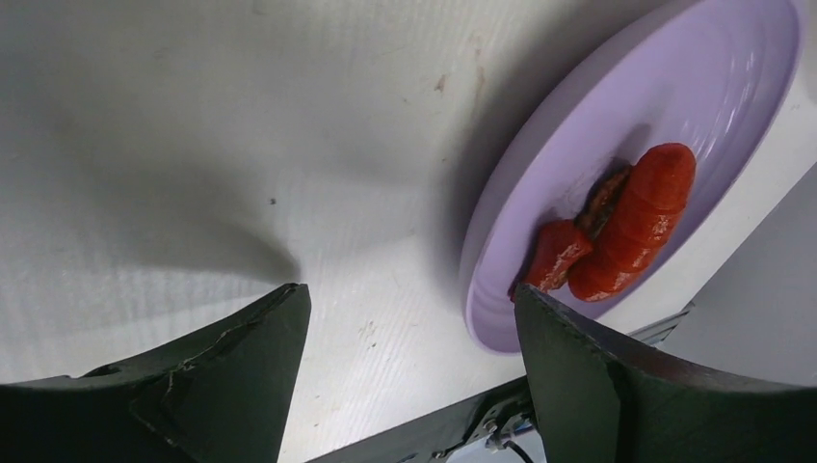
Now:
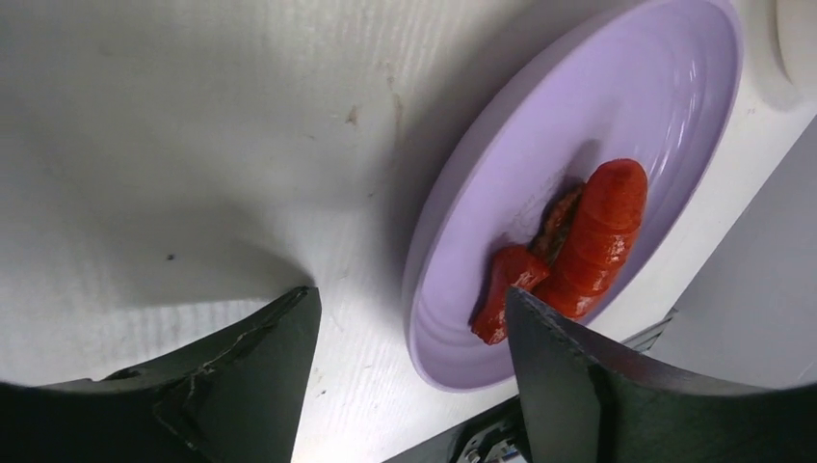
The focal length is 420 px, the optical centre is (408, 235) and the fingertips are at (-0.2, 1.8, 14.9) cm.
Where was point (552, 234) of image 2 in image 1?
[596, 213]
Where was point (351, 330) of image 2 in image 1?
[407, 287]
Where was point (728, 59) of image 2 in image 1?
[788, 48]
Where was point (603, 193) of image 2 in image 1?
[652, 174]
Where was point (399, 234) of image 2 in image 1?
[464, 202]
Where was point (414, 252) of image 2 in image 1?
[477, 220]
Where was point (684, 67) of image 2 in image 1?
[742, 56]
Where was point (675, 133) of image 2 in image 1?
[724, 121]
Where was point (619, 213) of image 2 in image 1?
[666, 194]
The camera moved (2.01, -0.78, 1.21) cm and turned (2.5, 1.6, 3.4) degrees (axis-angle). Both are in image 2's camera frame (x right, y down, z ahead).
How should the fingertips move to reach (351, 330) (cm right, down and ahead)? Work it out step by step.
Same point in image 1: (407, 287)
Lens distortion: small
With the camera's turn undone = (407, 287) rotated by (-2.5, -1.6, -3.4) degrees = (399, 306)
Disparity in x = 399 - 351 = 48 px
Pixels from centre = 399 - 408 = -9 px
Depth = (focal length * move right - pixels from centre * move ahead) / disparity = (420 * 2.01 - (-9) * 1.21) / 48 = (844.2 - (-10.89)) / 48 = 855.09 / 48 = 17.8 cm
Right of the camera = (x - centre x) * depth / focal length = (351 - 408) * 17.8 / 420 = -2.4 cm
Down from the camera = (y - centre y) * depth / focal length = (330 - 235) * 17.8 / 420 = 4.0 cm
Offset = (right, down, depth) - fingertips = (-2.4, 4.0, 17.8) - (-0.2, 1.8, 14.9) = (-2.2, 2.2, 2.9) cm
Between the fingers? no
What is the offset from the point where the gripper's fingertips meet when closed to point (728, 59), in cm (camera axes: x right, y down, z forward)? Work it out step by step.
Same point in image 1: (788, 48)
Lens distortion: small
With the camera's turn undone = (788, 48) rotated by (-2.5, -1.6, -3.4) degrees = (750, 53)
Disparity in x = 750 - 728 = 22 px
Pixels from centre = 750 - 408 = 342 px
Depth = (focal length * move right - pixels from centre * move ahead) / disparity = (420 * 2.01 - 342 * 1.21) / 22 = (844.2 - 413.82) / 22 = 430.38 / 22 = 19.6 cm
Right of the camera: about 15.4 cm
Down from the camera: about -8.4 cm
Offset = (right, down, depth) - fingertips = (15.4, -8.4, 19.6) - (-0.2, 1.8, 14.9) = (15.6, -10.2, 4.7) cm
Between the fingers? no
